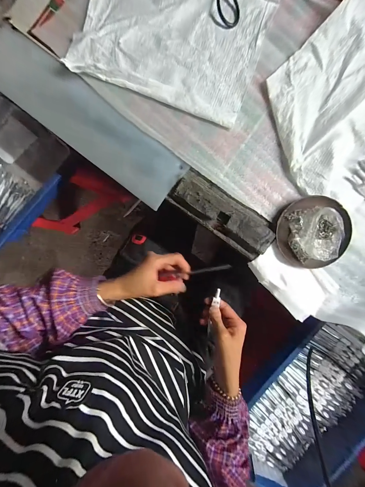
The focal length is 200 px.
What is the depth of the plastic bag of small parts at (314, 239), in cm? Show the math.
Edge pixels: (287, 236), (344, 236)
Actual size: about 9.2 cm
Apparent size = 344 - 287 = 57 px
Distance from the camera = focal length * actual size / apparent size = 200 * 9.2 / 57 = 32.3 cm
